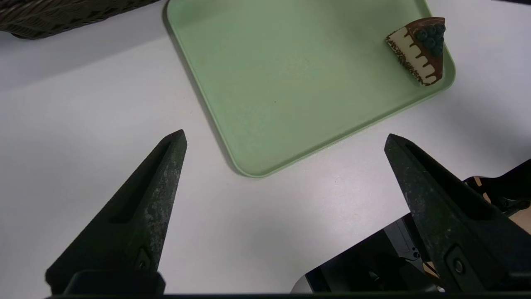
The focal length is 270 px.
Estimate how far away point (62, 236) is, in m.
0.311
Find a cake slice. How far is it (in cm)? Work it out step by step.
Pixel: (415, 42)
Edges: (411, 22), (442, 74)
Size in the image = sqrt((442 - 411)^2 + (74 - 22)^2) = 61 px
Real size: about 8.5 cm
Depth = focal length * real size / size in the image = 270 * 8.5 / 61 = 37.6 cm
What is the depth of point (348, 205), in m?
0.377
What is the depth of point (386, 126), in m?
0.399
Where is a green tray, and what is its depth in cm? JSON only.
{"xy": [303, 79], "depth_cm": 38.2}
